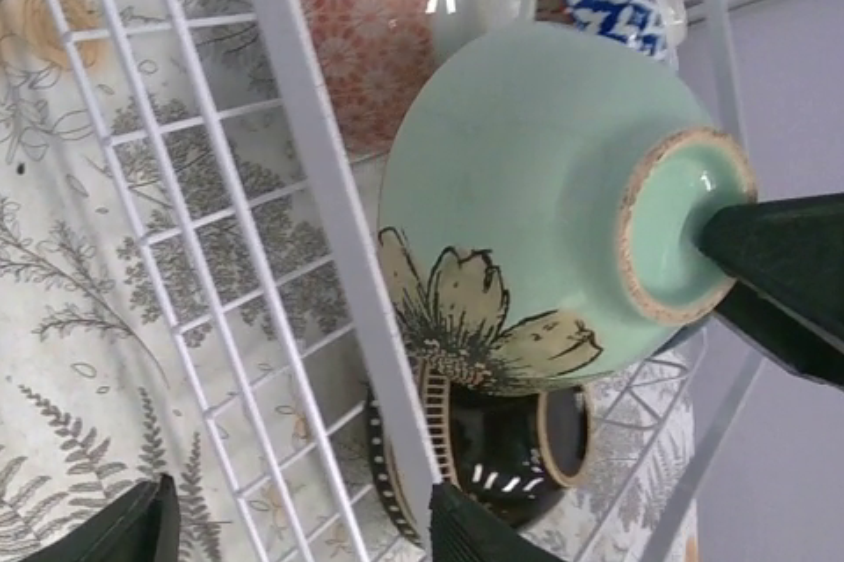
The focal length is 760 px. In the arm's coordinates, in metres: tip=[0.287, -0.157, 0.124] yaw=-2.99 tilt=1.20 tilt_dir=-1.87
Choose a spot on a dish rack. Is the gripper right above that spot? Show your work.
Dish rack: at (329, 185)
Going straight down, the gripper lands at: (18, 488)
Error right in the picture ≈ 0.005 m
Error up in the picture ≈ 0.064 m
Picture right, in the arm's axes = (cos(yaw), sin(yaw)) = (cos(-2.99), sin(-2.99)) = (-0.989, -0.151)
Picture up, in the arm's axes = (-sin(yaw), cos(yaw)) = (0.151, -0.989)
Move = error right × picture right + error up × picture up = 0.005 × (-0.989, -0.151) + 0.064 × (0.151, -0.989) = (0.005, -0.064) m
Goal = tip + move = (0.287, -0.157) + (0.005, -0.064) = (0.292, -0.221) m
Length of the move = √(0.005² + (-0.064)²) = 0.064 m
Lined up (within 0.02 m)? 0.064 ≥ 0.02, so no
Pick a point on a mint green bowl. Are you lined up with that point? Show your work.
Mint green bowl: at (561, 174)
Going straight down, the gripper lands at: (18, 488)
Error right in the picture ≈ 0.070 m
Error up in the picture ≈ 0.080 m
Picture right, in the arm's axes = (cos(yaw), sin(yaw)) = (cos(-2.99), sin(-2.99)) = (-0.989, -0.151)
Picture up, in the arm's axes = (-sin(yaw), cos(yaw)) = (0.151, -0.989)
Move = error right × picture right + error up × picture up = 0.070 × (-0.989, -0.151) + 0.080 × (0.151, -0.989) = (-0.057, -0.090) m
Goal = tip + move = (0.287, -0.157) + (-0.057, -0.090) = (0.230, -0.247) m
Length of the move = √((-0.057)² + (-0.090)²) = 0.107 m
Lined up (within 0.02 m)? 0.107 ≥ 0.02, so no
